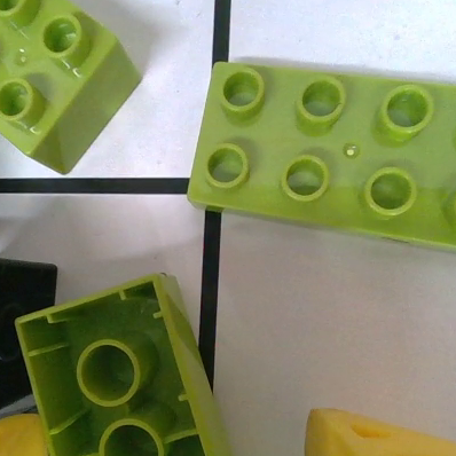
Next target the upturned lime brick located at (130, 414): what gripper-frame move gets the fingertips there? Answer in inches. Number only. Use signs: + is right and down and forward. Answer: (-0.3, -0.2, +0.0)
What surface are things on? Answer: They are on a pale surface divided by black lines.
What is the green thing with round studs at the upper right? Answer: A toy building brick
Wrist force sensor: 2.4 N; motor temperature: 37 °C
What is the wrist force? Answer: The wrist force reading is 2.4 N.
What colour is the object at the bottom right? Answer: Yellow
